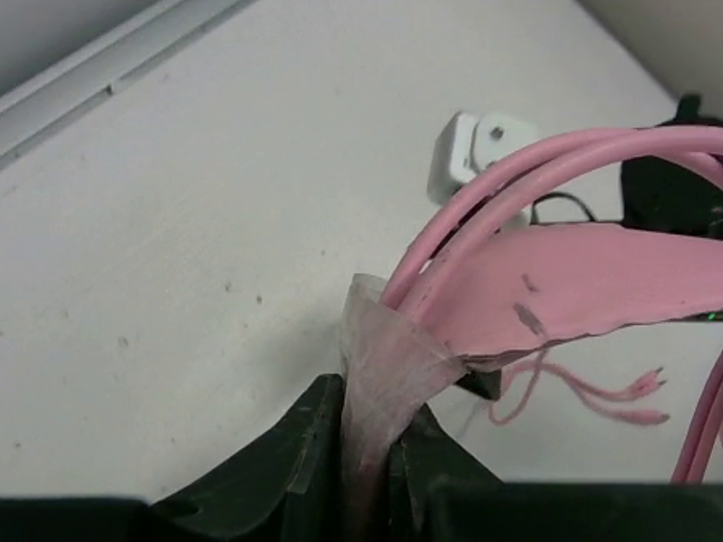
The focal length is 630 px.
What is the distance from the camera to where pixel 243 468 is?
0.089 m

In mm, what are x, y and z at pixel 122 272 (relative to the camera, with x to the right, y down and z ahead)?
(-185, 2, 499)

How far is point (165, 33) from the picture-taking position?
0.604m

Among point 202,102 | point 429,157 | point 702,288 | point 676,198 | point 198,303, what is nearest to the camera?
point 702,288

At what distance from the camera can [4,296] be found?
0.469 m

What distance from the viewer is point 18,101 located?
543mm

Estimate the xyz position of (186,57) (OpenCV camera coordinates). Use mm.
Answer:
(-155, -189, 585)

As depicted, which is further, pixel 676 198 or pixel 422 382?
pixel 676 198

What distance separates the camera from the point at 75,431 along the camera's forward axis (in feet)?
1.479

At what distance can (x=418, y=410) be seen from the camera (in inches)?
4.43

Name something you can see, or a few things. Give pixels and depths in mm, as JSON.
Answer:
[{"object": "headphones", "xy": [626, 272], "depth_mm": 106}]

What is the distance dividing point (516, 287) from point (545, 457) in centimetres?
49.1

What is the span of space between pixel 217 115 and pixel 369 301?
1.614 feet

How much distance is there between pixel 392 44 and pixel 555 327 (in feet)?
1.981

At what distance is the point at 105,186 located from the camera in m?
0.520

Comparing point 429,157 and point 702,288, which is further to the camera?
point 429,157

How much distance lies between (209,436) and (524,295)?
1.356 ft

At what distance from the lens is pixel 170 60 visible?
0.581 metres
